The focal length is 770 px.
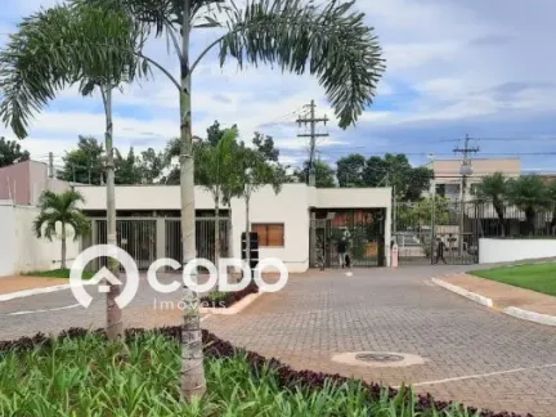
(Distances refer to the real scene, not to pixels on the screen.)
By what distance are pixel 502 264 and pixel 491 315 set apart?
793 inches

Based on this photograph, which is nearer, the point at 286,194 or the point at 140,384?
the point at 140,384

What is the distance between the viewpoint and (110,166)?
9.61 m

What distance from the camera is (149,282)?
71.1ft

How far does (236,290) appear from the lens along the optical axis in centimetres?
1766

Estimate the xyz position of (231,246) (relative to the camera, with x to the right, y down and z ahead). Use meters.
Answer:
(-1.90, 1.54, 30.94)

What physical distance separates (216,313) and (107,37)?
27.4 feet

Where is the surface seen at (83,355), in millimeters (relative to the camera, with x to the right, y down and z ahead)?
(-1923, 1454, 7349)

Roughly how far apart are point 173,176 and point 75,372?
35394 millimetres

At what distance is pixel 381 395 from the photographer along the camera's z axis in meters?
5.59

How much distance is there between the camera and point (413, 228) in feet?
170

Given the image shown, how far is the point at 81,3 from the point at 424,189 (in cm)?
7708

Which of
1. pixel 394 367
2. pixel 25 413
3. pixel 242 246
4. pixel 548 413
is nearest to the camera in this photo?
pixel 25 413

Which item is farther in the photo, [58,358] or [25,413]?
[58,358]

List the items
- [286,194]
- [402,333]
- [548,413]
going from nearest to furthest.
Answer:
[548,413] < [402,333] < [286,194]

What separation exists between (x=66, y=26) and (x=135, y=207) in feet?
79.7

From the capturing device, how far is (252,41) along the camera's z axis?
22.1ft

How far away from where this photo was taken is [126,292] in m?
18.4

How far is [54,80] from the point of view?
650cm

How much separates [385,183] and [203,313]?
5983 cm

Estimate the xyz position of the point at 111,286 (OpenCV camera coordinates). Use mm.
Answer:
(-1893, 882, 8557)

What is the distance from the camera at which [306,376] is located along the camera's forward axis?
6.43 m

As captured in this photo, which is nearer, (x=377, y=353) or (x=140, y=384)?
(x=140, y=384)
